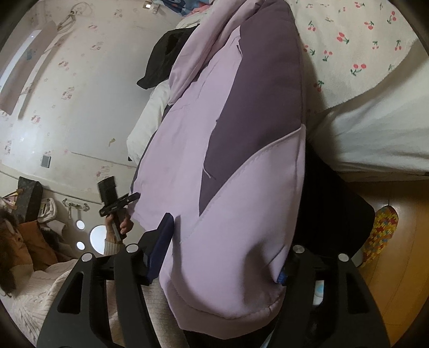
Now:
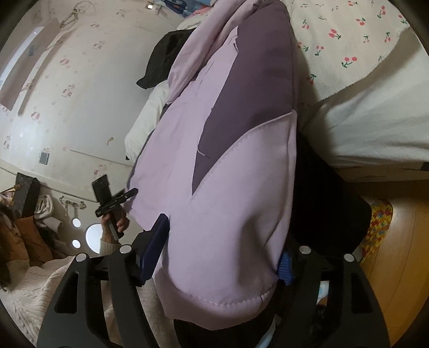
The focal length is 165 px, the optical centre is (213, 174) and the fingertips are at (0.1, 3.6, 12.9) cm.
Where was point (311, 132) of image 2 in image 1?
[317, 138]
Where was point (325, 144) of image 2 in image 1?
[330, 150]
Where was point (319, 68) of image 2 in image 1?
[327, 74]
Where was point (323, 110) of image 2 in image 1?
[330, 117]
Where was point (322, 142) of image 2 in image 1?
[328, 148]
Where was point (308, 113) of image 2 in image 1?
[314, 119]
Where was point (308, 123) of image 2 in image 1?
[314, 129]
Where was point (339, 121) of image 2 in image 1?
[346, 129]
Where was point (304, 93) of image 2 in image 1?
[311, 99]
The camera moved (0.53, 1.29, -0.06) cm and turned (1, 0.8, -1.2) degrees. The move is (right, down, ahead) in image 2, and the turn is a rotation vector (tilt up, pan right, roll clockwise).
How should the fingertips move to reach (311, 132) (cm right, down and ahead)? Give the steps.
Match in image 1: (317, 138)
Lens distortion: too large to triangulate
Depth by eye: about 16.2 cm
Right of the camera: about 11.3 cm
Down from the camera: about -4.8 cm
From the fingertips = (right, down, depth) - fingertips = (11.3, -4.8, 16.2) - (0.1, 3.6, 12.9) = (11.2, -8.4, 3.3) cm
Between the fingers? no
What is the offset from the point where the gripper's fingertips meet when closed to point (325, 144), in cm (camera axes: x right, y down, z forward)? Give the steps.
Match in image 1: (330, 150)
Lens distortion: too large to triangulate
Depth by eye: about 15.8 cm
Right of the camera: about 13.0 cm
Down from the camera: about -3.5 cm
From the fingertips = (right, down, depth) - fingertips = (13.0, -3.5, 15.8) - (0.1, 3.6, 12.9) = (12.9, -7.1, 2.9) cm
Between the fingers? no
